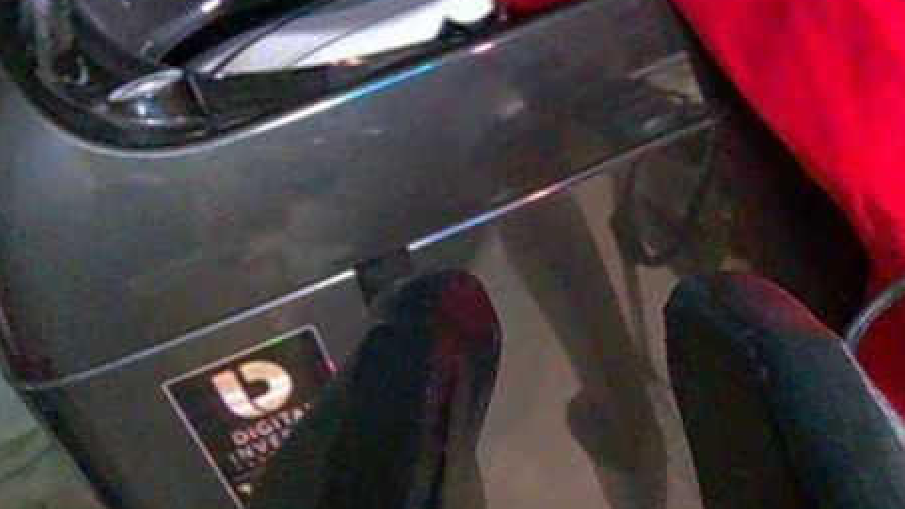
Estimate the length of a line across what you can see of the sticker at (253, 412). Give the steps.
Real size ~ 4.6 cm
Opposite edges: (201, 446), (331, 364)
Apparent size = sqrt((331 - 201)**2 + (446 - 364)**2) = 154 px
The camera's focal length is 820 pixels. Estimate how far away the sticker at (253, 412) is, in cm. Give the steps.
Depth = focal length * real size / apparent size = 820 * 4.6 / 154 = 24.5 cm
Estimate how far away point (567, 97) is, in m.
0.246
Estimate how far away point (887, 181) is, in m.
0.259
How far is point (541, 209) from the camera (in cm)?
25.5
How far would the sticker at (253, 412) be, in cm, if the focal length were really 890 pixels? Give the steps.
Depth = focal length * real size / apparent size = 890 * 4.6 / 154 = 26.6 cm
